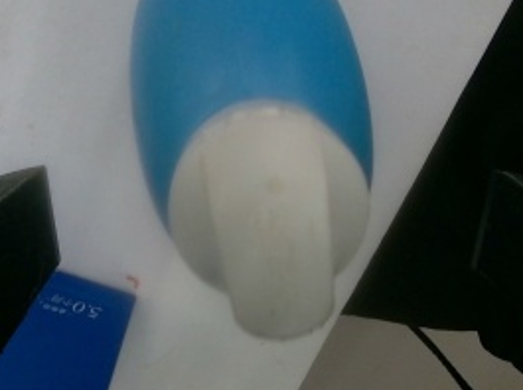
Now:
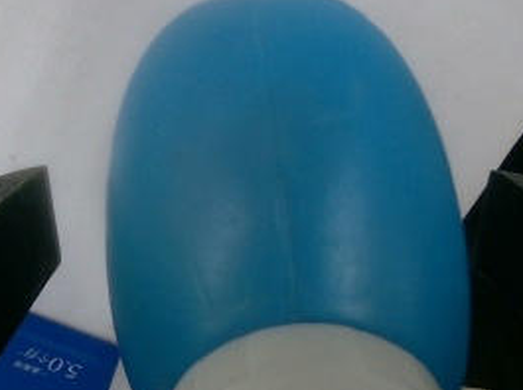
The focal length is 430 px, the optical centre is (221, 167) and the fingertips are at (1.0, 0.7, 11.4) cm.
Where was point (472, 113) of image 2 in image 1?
[424, 61]
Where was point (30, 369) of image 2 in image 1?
[57, 310]
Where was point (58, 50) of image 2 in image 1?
[65, 27]
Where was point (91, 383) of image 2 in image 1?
[111, 322]
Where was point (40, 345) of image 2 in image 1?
[64, 292]
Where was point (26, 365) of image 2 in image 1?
[54, 307]
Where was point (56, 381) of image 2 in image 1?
[80, 320]
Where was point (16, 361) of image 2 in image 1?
[45, 304]
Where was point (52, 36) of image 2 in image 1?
[60, 15]
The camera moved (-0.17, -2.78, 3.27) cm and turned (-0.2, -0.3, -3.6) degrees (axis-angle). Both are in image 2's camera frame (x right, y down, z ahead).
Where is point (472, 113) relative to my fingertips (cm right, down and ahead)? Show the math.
Same point in image 1: (424, 61)
Lens distortion: small
Corrected for the turn = (424, 61) rotated by (0.2, 0.3, 3.6) degrees = (433, 72)
Parallax in y = 72 - 113 = -41 px
Pixels from centre = 72 - 167 = -95 px
Depth = (focal length · move down - pixels from centre · move ahead) / parallax = (430 · (-2.78) - (-95) · 3.27) / (-41) = (-1195.4 - (-310.65)) / (-41) = -884.75 / (-41) = 21.6 cm
Right of the camera ≈ 12.7 cm
Down from the camera ≈ -2.8 cm
From the fingertips = (right, down, depth) - fingertips = (12.7, -2.8, 21.6) - (1.0, 0.7, 11.4) = (11.7, -3.5, 10.2) cm
Is that point where the fingertips would close? no
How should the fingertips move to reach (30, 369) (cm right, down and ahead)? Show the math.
Same point in image 1: (57, 310)
Lens distortion: small
Corrected for the turn = (57, 310) rotated by (0.2, 0.3, 3.6) degrees = (51, 298)
Parallax in y = 298 - 369 = -71 px
Pixels from centre = 298 - 167 = 131 px
Depth = (focal length · move down - pixels from centre · move ahead) / parallax = (430 · (-2.78) - 131 · 3.27) / (-71) = (-1195.4 - 428.37) / (-71) = -1623.77 / (-71) = 22.9 cm
Right of the camera = (x - centre x) · depth / focal length = (30 - 221) · 22.9 / 430 = -10.2 cm
Down from the camera = (y - centre y) · depth / focal length = (369 - 167) · 22.9 / 430 = 10.8 cm
From the fingertips = (right, down, depth) - fingertips = (-10.2, 10.8, 22.9) - (1.0, 0.7, 11.4) = (-11.2, 10.1, 11.5) cm
Is that point where the fingertips would close? no
